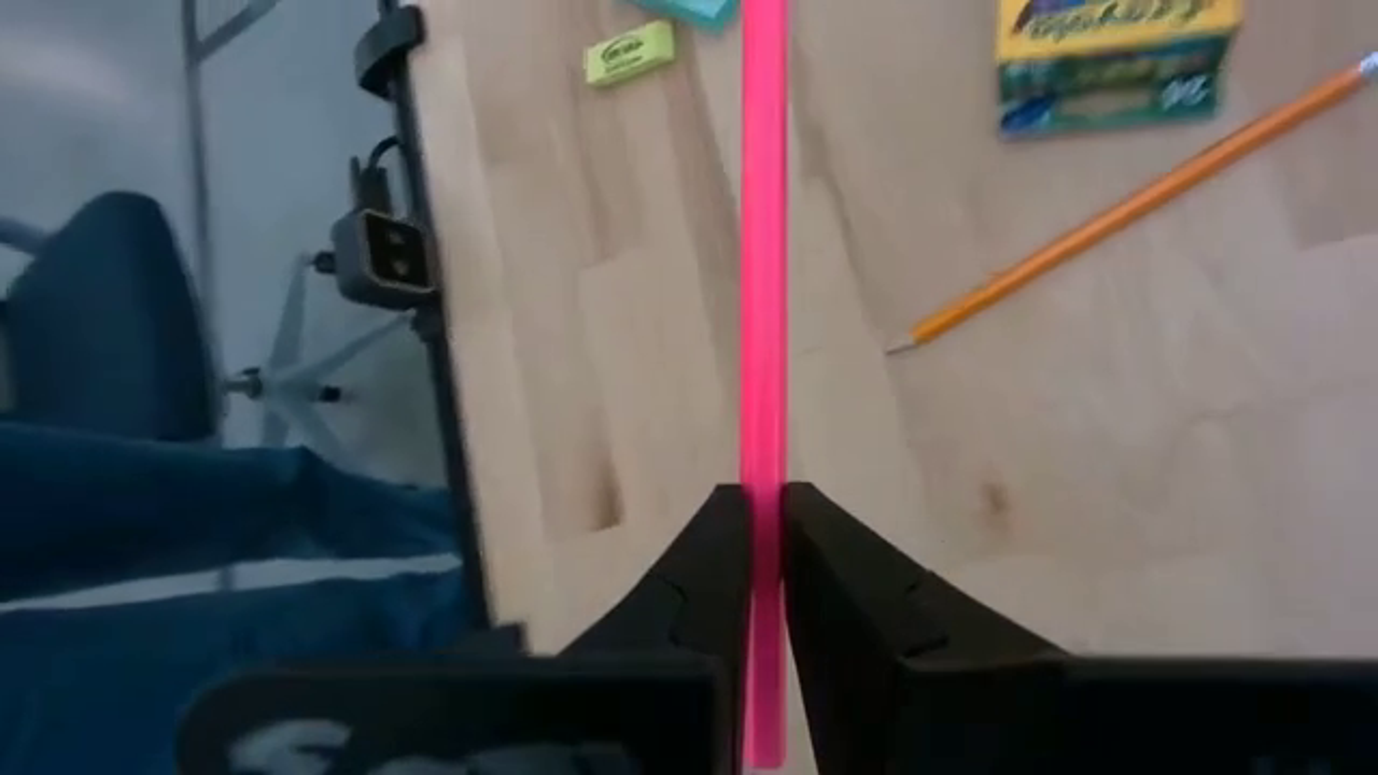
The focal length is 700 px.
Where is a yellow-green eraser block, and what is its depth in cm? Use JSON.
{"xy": [629, 54], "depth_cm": 35.0}
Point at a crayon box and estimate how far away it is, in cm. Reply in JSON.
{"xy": [1112, 63], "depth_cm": 24.0}
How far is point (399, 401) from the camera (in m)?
1.527
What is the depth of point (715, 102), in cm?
33.3
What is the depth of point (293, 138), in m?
1.803
